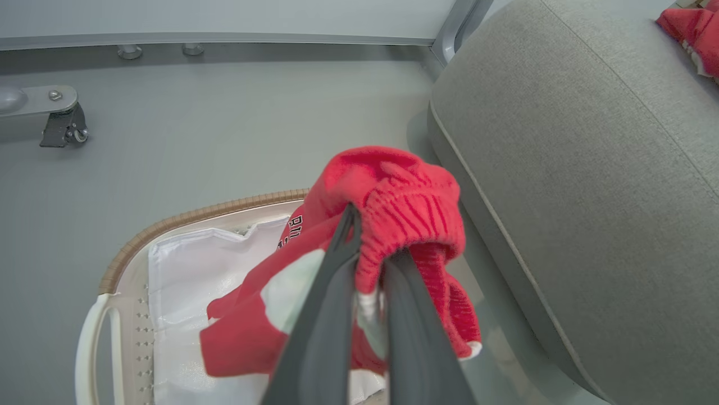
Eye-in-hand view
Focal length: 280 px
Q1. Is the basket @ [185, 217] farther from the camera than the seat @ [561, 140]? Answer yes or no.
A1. no

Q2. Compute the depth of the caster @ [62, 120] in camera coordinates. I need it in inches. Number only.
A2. 13.5

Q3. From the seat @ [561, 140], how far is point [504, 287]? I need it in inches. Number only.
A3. 11.6

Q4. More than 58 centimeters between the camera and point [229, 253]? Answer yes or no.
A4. no

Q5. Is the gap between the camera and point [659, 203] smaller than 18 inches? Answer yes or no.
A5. yes

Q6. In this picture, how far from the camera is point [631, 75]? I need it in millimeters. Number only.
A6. 278

